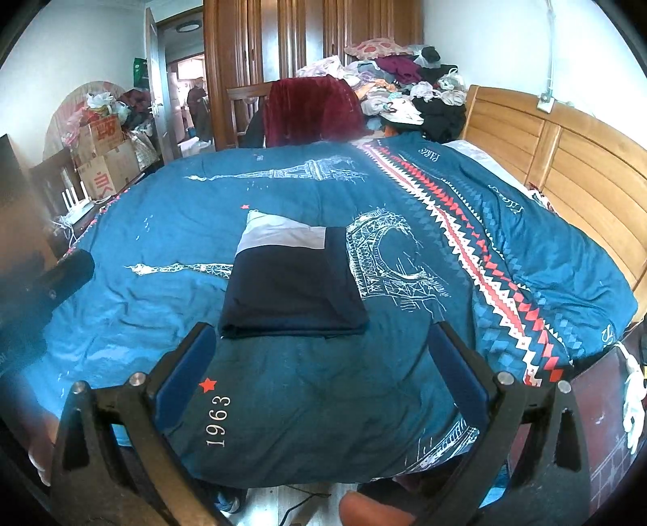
[request] teleop here, will the folded garment @ <291, 283> fit between the pads at 13 centimetres open? Yes or no?
[reply] no
[request] How far is the blue Paris-print duvet @ <162, 211> to the folded garment @ <291, 283>? Round it.
[reply] 62 centimetres
[request] From this vantage point, how far off is the blue Paris-print duvet @ <162, 211>? Round it.
[reply] 75 centimetres
[request] What's the camera depth reading for the folded garment @ <291, 283>? Round it.
[reply] 47 centimetres
